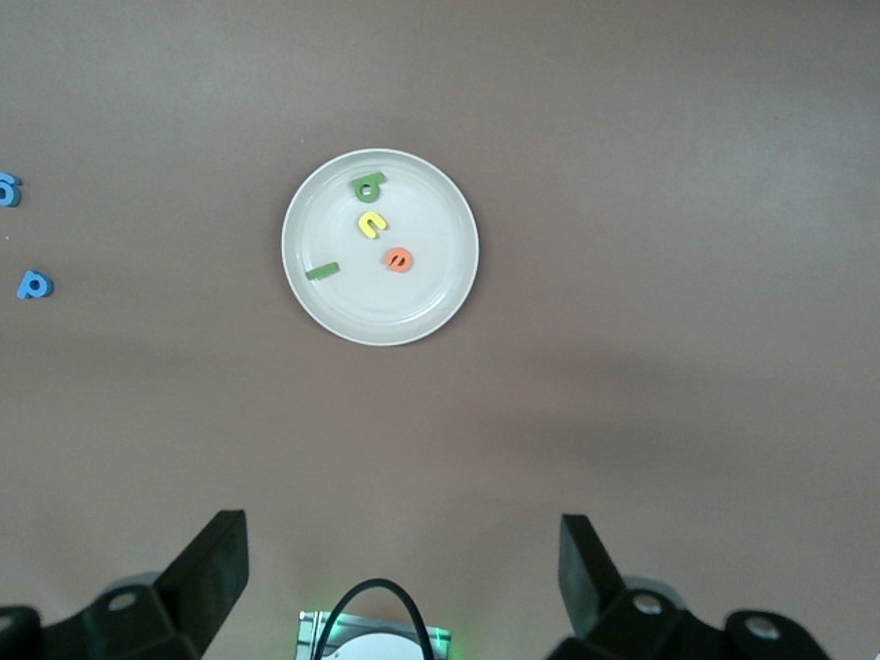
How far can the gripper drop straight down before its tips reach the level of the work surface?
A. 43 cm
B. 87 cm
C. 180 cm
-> A.
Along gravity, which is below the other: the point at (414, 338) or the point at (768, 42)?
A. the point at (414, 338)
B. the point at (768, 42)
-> B.
